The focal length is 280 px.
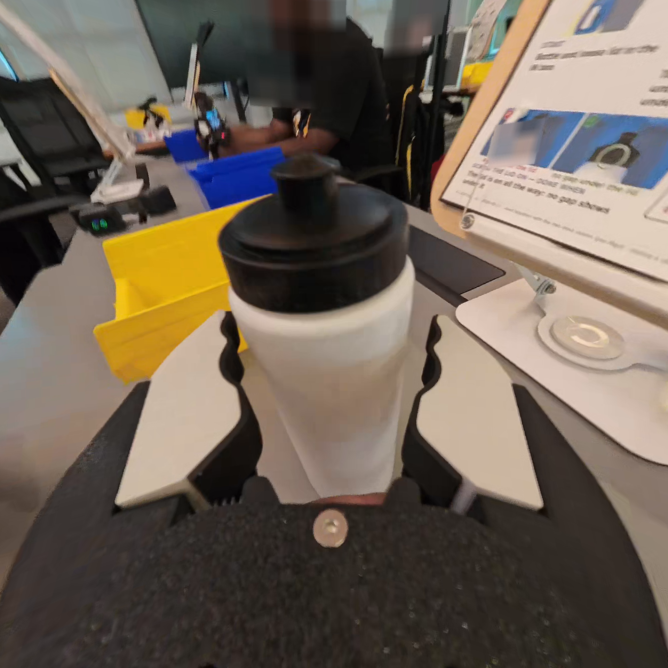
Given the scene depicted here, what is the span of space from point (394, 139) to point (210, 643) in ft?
4.831

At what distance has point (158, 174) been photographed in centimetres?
118.2

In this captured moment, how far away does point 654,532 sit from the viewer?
0.182 meters

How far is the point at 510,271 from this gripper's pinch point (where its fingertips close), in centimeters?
38.1

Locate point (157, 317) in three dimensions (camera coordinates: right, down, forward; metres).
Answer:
(-0.161, -0.015, 0.256)

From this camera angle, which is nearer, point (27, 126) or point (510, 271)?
point (510, 271)

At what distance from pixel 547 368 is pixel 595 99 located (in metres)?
0.215

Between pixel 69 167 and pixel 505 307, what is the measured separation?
67.26 inches

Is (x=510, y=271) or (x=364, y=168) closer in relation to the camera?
(x=510, y=271)

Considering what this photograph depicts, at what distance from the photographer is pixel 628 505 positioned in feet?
0.637

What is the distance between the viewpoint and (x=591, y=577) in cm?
4.7

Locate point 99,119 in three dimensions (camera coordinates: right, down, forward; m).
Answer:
(-0.701, -0.642, 0.839)

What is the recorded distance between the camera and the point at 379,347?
0.095 m

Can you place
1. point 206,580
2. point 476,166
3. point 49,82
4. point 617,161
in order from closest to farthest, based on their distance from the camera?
point 206,580
point 617,161
point 476,166
point 49,82

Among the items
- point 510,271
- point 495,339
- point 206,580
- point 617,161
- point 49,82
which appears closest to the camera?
point 206,580

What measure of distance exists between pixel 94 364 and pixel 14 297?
2.952 feet

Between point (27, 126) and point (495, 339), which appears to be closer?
point (495, 339)

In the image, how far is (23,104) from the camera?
155.1 centimetres

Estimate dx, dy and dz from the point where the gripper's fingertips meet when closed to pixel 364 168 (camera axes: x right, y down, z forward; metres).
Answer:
(0.124, -0.653, 0.978)

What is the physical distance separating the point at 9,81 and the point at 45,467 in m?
1.781

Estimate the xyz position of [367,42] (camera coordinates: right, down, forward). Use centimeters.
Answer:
(11.4, -99.3, 95.3)

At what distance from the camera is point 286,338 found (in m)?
0.086

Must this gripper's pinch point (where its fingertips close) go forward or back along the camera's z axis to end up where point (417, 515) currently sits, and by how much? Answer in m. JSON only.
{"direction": "back", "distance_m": 0.092}

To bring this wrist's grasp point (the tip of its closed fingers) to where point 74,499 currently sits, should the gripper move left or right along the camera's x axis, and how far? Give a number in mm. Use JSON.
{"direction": "left", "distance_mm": 51}

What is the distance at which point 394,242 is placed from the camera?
79 mm

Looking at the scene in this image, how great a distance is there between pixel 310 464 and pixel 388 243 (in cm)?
13.5

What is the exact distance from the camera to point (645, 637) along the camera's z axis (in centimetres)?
4.1
